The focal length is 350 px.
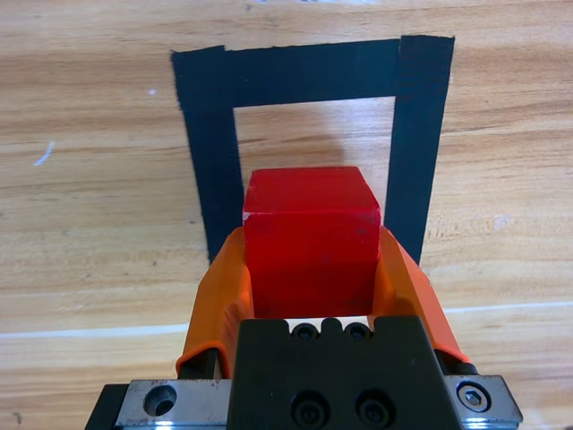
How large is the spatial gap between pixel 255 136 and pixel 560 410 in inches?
10.45

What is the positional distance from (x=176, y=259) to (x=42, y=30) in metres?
0.103

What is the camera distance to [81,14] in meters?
0.120

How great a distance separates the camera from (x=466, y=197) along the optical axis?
0.512 feet

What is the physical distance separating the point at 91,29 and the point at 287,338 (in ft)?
0.406

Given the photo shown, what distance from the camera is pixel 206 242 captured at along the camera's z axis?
0.164m

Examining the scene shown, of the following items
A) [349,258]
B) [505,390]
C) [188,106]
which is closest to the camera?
[505,390]

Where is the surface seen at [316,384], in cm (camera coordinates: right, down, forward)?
(0.6, 3.2, 6.6)

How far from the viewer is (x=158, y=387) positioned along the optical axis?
0.077m

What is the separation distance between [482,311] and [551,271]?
3.9cm

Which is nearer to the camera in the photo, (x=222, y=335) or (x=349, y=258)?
(x=222, y=335)

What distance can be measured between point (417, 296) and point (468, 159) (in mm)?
80

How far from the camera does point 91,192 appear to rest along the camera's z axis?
0.151 m

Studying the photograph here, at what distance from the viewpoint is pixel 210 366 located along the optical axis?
84mm

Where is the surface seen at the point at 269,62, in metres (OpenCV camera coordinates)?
(-0.006, -0.057, 0.129)

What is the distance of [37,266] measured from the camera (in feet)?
0.550

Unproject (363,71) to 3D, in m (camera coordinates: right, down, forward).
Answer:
(0.029, -0.055, 0.131)

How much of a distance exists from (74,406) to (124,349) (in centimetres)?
6.4

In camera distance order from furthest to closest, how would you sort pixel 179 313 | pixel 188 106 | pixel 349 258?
pixel 179 313 → pixel 188 106 → pixel 349 258

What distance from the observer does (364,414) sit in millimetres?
64

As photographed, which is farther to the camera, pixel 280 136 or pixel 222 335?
pixel 280 136

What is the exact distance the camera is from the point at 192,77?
0.130m

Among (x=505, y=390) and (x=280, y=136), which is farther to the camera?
(x=280, y=136)
